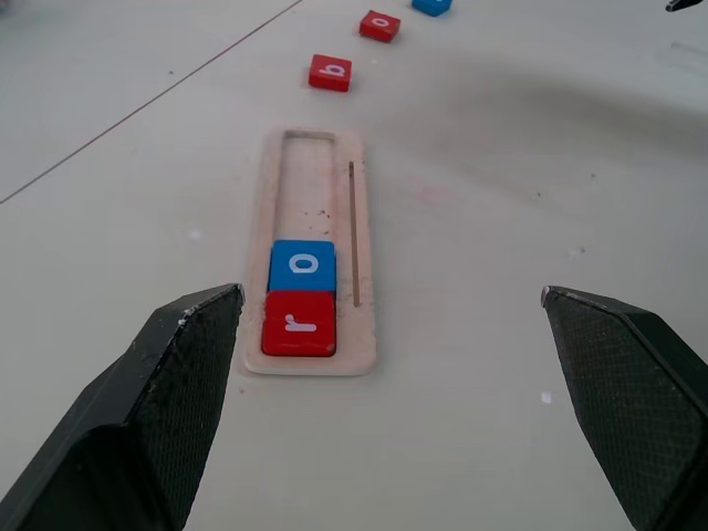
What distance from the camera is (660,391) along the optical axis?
0.07m

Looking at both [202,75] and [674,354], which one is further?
[202,75]

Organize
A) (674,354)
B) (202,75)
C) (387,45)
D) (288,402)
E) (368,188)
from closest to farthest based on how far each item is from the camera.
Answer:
(674,354)
(288,402)
(368,188)
(202,75)
(387,45)

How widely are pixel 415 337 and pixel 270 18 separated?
31.5cm

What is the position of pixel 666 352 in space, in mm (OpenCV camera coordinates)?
(49, 13, 67)

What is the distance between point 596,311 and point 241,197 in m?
0.20

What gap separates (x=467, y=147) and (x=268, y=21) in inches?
8.29

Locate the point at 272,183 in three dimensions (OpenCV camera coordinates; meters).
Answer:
(-0.047, -0.050, 0.251)

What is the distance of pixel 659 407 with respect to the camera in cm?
6.5

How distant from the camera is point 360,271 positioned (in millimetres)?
222

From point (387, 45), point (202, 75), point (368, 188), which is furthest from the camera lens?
point (387, 45)

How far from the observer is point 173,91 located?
29.1cm

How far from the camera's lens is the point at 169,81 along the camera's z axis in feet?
0.97

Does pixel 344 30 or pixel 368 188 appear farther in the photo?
pixel 344 30

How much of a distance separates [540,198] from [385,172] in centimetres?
9.9

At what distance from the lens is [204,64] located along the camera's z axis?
315 mm

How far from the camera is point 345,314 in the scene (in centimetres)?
20.6

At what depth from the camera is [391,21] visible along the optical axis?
37.2 cm

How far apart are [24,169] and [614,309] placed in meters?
0.28

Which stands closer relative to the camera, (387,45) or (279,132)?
(279,132)

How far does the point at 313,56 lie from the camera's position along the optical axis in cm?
32.4

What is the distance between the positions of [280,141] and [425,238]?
11.2 cm

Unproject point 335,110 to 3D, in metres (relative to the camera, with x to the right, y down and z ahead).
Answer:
(-0.012, -0.112, 0.303)
